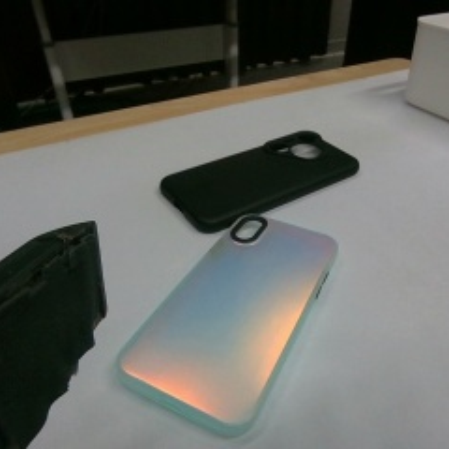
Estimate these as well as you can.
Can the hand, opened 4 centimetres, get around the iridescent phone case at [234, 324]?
No
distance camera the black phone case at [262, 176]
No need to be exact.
33 centimetres
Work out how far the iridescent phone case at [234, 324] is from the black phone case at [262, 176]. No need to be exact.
15 centimetres
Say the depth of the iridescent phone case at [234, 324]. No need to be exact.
22 centimetres
